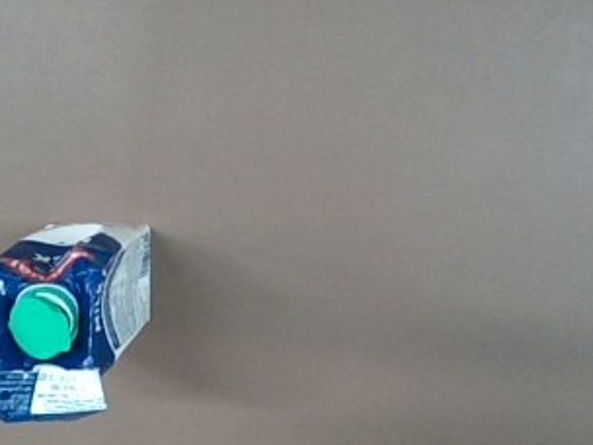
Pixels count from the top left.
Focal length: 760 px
point [123, 444] camera range (millimeters) = 555
depth at point [104, 162] (millimeters) = 528
range to point [205, 143] (millimeters) = 534
point [283, 248] camera depth (millimeters) = 548
range to point [400, 0] (millimeters) = 535
point [525, 293] observed depth (millimeters) = 571
camera depth of point [301, 258] (millimeters) = 551
